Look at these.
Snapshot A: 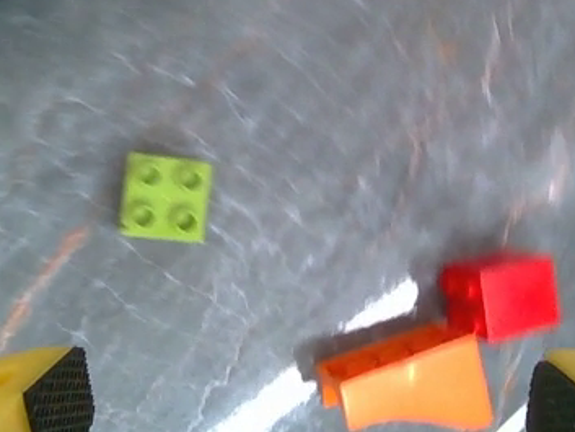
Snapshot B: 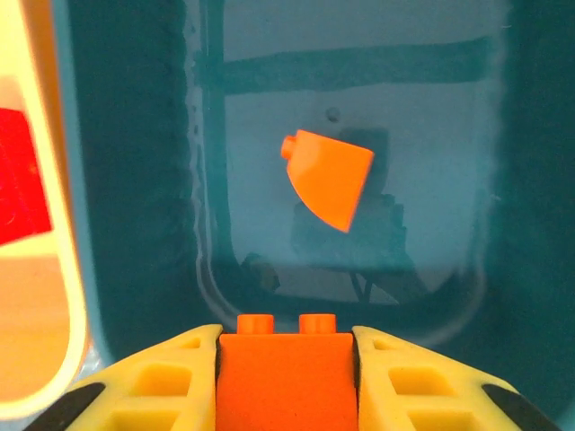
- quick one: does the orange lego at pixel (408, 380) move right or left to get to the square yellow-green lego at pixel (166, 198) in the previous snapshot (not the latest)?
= left
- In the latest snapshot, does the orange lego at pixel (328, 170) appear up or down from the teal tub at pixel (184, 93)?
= down
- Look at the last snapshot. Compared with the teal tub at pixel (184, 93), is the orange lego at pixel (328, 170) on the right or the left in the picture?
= right
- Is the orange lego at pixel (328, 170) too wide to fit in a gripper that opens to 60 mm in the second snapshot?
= No.
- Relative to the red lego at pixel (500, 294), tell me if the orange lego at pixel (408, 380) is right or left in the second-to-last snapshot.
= left
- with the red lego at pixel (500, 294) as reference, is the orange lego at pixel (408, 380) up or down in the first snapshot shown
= down
